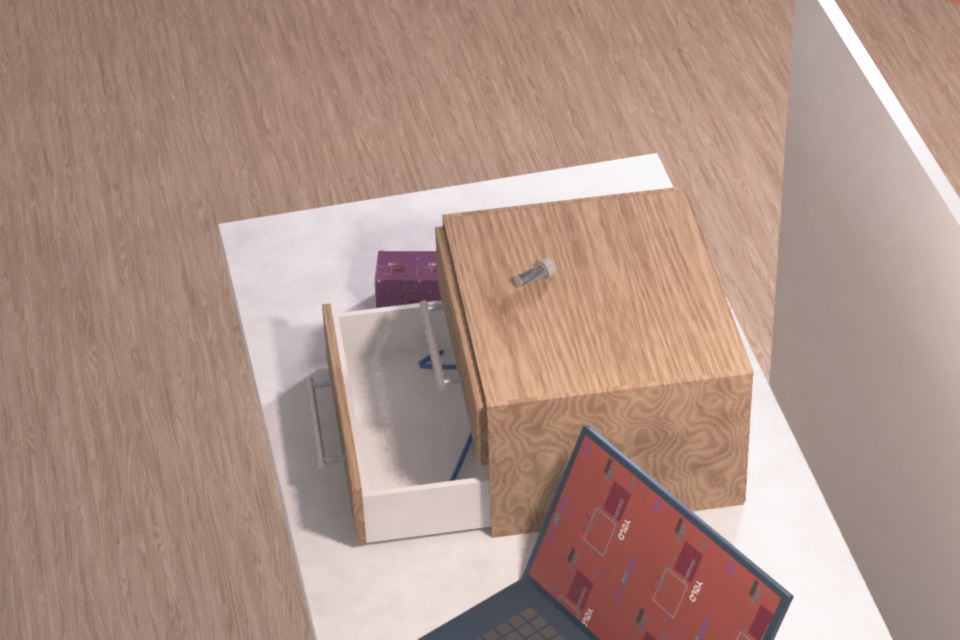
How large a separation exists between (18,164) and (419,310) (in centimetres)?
193.3

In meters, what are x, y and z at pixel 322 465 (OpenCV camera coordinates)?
(-0.198, 0.183, 2.993)

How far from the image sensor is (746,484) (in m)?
2.98

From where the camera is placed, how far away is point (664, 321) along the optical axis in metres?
2.94

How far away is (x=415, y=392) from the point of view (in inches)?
124.60

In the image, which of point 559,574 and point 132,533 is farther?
point 132,533

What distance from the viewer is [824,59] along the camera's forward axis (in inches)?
132.90

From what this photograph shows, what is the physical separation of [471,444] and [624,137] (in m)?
1.91

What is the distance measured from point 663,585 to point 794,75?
42.00 inches

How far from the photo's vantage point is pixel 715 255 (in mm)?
4594

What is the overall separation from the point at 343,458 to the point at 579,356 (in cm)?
33.8

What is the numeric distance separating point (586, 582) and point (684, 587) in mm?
154

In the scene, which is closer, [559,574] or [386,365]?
[559,574]

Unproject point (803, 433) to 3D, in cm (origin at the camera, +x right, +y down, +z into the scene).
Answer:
(51.5, 18.1, 379.9)

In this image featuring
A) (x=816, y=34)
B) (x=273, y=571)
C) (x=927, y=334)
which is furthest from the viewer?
(x=273, y=571)

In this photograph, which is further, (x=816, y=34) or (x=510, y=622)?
(x=816, y=34)

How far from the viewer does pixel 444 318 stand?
3.20 meters

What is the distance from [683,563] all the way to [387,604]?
39.3cm

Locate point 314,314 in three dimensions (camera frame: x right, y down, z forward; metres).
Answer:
(-0.230, -0.008, 3.310)

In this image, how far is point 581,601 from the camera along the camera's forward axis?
9.283 ft

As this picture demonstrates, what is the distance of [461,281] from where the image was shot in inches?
118.41

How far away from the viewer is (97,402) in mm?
4323

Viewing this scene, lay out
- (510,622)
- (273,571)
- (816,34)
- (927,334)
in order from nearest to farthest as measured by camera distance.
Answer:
(510,622), (927,334), (816,34), (273,571)
